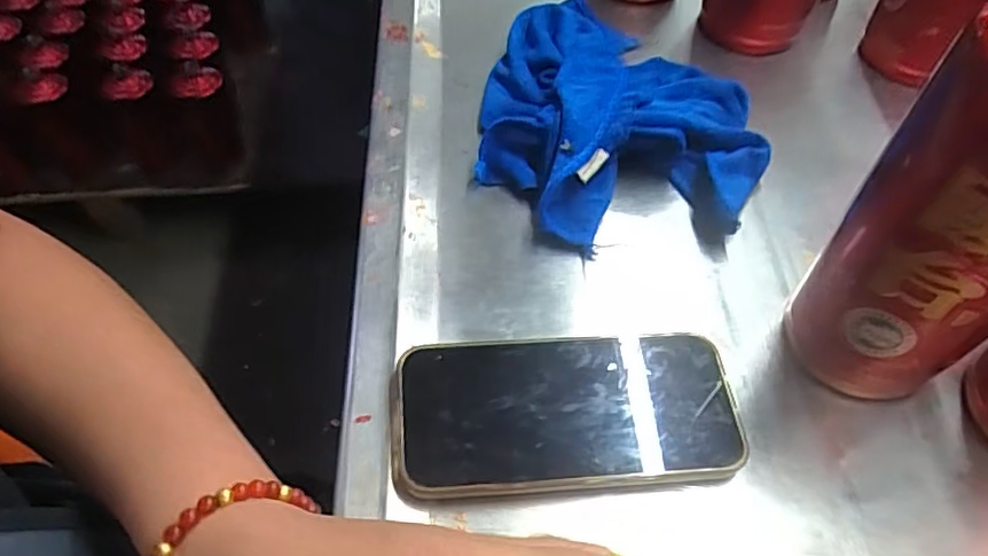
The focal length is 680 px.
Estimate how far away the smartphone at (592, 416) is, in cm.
32.1
